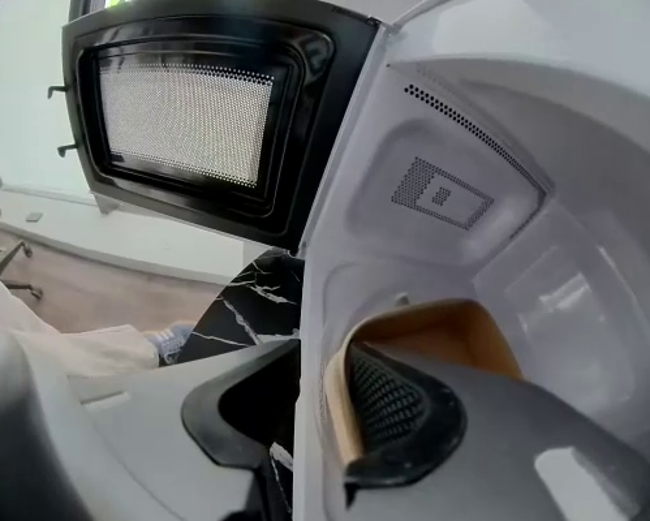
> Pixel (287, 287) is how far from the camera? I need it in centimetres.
roughly 23 centimetres
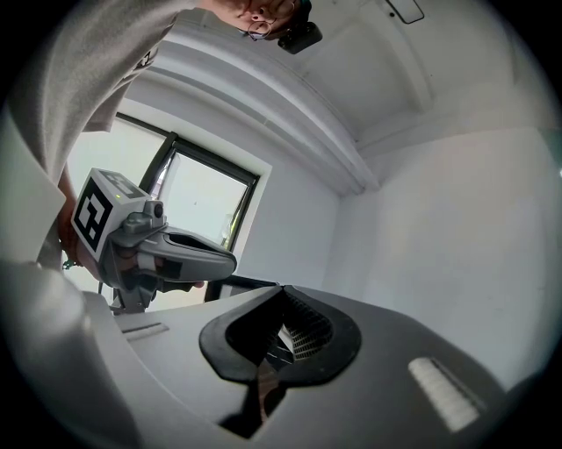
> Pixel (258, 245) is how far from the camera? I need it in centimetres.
roughly 101 centimetres
